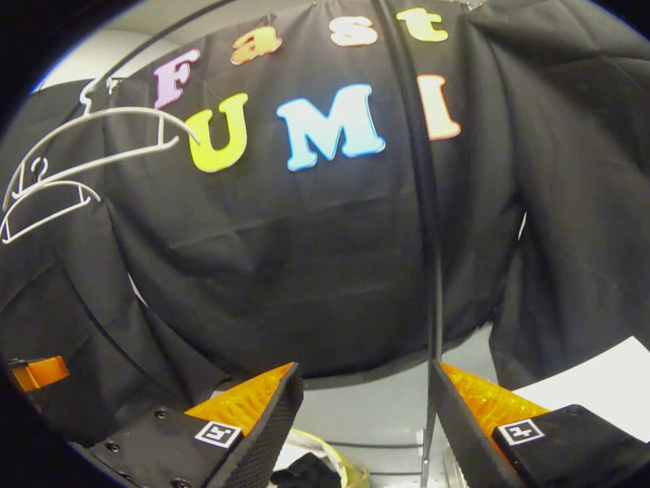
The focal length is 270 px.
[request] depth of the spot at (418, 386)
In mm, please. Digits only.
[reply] 987
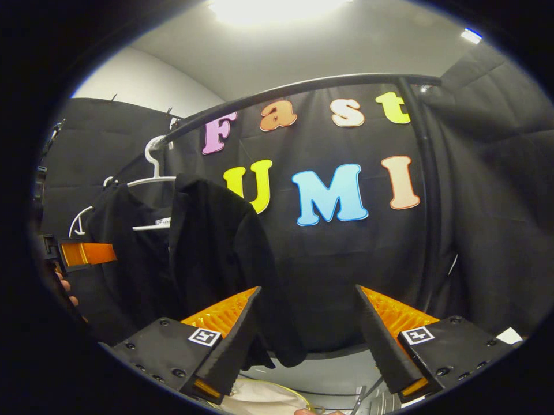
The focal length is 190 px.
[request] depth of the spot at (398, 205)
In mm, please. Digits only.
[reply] 717
